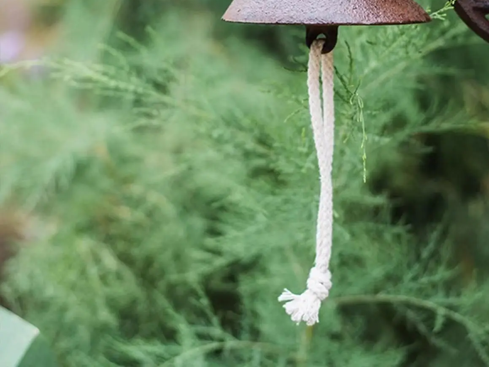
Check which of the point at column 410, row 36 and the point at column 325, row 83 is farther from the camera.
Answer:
point at column 410, row 36
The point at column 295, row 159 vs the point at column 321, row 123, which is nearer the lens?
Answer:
point at column 321, row 123
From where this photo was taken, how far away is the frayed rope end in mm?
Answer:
687
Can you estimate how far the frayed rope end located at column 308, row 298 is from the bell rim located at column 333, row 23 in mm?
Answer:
152
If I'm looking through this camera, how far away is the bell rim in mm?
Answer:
645
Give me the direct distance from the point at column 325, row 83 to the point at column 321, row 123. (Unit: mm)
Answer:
24
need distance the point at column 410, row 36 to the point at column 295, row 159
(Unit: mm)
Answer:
116
